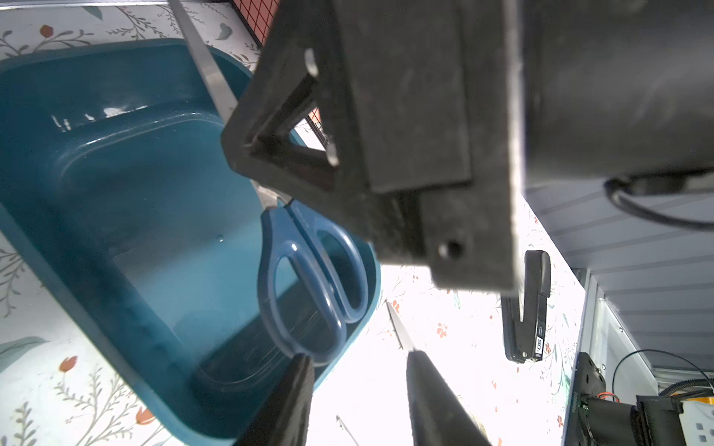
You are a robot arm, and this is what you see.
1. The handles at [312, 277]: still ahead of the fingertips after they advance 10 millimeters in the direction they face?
Yes
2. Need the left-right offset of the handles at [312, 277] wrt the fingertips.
That's 0.020 meters to the left.
